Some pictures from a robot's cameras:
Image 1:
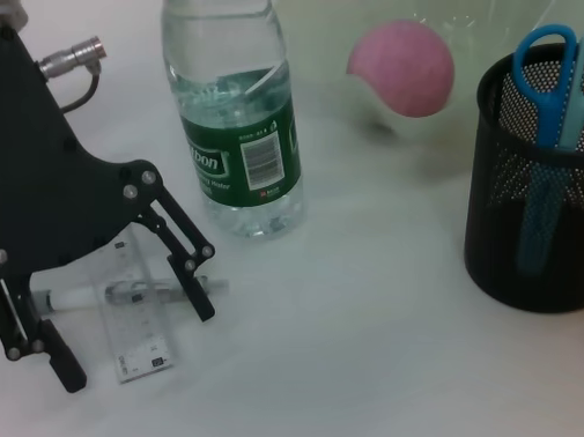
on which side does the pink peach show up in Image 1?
right
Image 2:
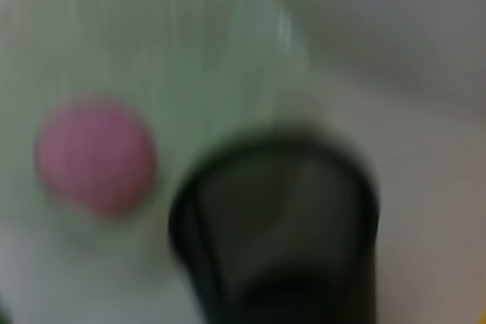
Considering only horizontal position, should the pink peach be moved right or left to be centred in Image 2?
right
